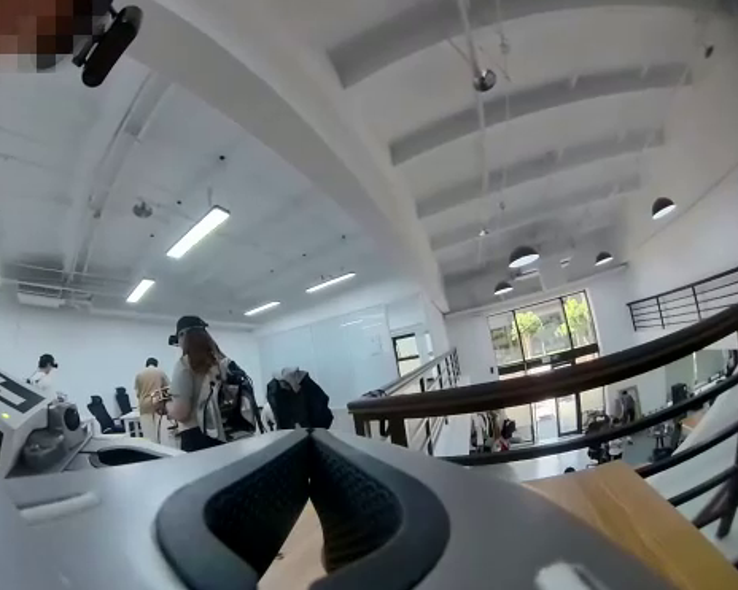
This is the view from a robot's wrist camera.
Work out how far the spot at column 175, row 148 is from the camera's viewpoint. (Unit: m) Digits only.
1.89

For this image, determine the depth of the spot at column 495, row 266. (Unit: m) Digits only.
6.73

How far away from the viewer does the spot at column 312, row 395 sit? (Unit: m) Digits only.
1.99

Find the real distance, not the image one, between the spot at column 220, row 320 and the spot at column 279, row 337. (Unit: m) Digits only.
1.67

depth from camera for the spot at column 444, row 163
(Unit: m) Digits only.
3.46

